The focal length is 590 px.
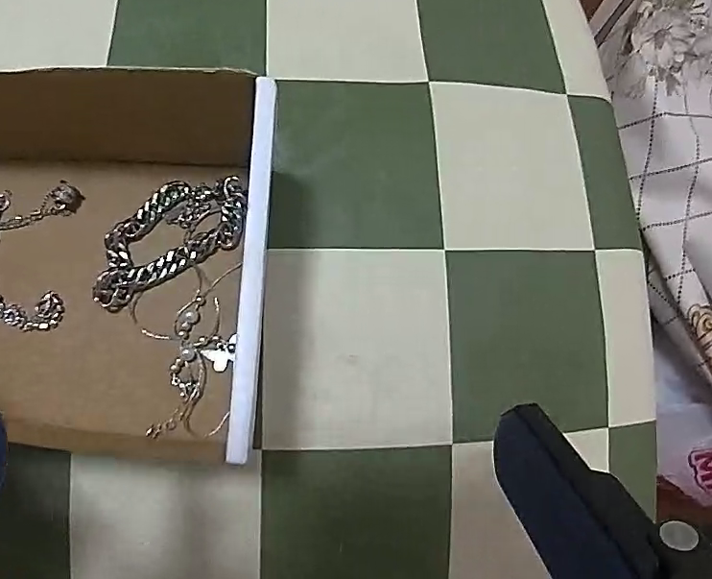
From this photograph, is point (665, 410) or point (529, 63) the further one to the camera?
point (665, 410)

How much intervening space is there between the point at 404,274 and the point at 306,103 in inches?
3.45

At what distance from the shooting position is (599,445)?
0.243 metres

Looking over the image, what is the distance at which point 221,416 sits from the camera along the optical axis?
0.724 feet

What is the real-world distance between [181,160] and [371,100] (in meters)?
0.091

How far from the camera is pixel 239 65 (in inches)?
10.04

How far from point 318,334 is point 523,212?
10.8 cm

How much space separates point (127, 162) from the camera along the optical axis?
0.768 feet

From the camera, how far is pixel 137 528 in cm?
20.8

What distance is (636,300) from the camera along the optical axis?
0.261 metres

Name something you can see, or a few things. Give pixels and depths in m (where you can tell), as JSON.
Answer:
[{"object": "green-and-cream checkered worktop", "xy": [350, 11], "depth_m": 0.270}, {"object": "chunky silver curb-link bracelet", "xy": [173, 241]}, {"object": "small cross pendant", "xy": [222, 359]}, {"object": "charm", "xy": [19, 212], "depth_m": 0.224}]

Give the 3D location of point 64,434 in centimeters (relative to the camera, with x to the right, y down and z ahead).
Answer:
(-10.6, 5.6, 19.6)

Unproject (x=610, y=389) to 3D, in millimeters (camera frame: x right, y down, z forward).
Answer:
(117, 46, 250)

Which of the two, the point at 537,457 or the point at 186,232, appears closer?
the point at 537,457

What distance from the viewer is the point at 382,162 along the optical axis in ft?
0.835

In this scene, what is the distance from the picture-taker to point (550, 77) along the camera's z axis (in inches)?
10.99

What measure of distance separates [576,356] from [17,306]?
0.788 ft
